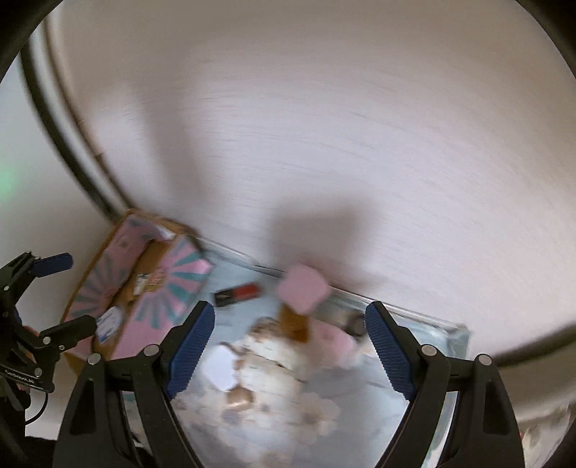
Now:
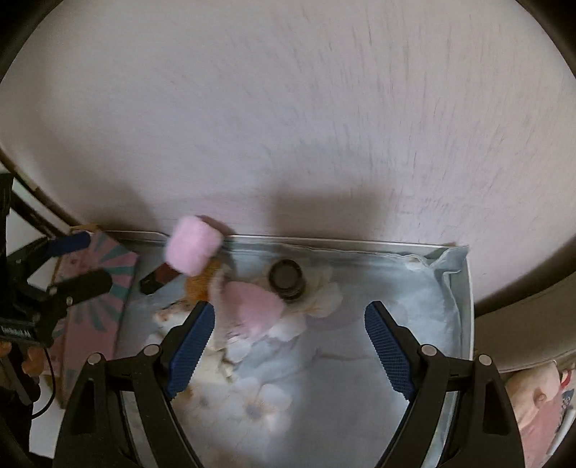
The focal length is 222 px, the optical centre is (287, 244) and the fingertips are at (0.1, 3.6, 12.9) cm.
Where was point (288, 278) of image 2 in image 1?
[360, 326]
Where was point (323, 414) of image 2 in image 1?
[360, 423]
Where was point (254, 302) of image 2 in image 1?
[330, 338]
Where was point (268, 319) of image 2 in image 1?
[337, 352]
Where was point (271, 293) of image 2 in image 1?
[344, 335]
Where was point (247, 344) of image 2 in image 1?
[317, 369]
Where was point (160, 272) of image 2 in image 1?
[239, 291]
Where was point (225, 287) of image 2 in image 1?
[315, 324]
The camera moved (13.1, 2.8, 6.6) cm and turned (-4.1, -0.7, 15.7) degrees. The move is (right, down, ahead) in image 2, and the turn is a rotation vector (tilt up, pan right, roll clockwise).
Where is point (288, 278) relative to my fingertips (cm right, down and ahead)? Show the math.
Same point in image 1: (360, 326)
Lens distortion: too large to triangulate
Depth by eye ≈ 22.1 cm
Right of the camera = (x − centre x) × depth ÷ focal length = (288 − 287) × 22.1 ÷ 222 = 0.1 cm
Down from the camera = (y − centre y) × depth ÷ focal length = (278 − 244) × 22.1 ÷ 222 = 3.4 cm
From the fingertips = (right, down, depth) − fingertips = (0.1, 3.4, 22.1) − (0.1, 3.6, 12.9) = (0.0, -0.2, 9.2) cm
Is that point where the fingertips would close? no
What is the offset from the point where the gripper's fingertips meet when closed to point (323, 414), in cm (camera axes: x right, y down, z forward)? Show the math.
Same point in image 1: (360, 423)
Lens distortion: too large to triangulate
Depth by eye ≈ 17.1 cm
Right of the camera ≈ 3.6 cm
Down from the camera ≈ 16.9 cm
From the fingertips = (right, down, depth) − fingertips = (3.6, 16.9, 17.1) − (0.1, 3.6, 12.9) = (3.5, 13.3, 4.2) cm
Is that point where the fingertips would close? no
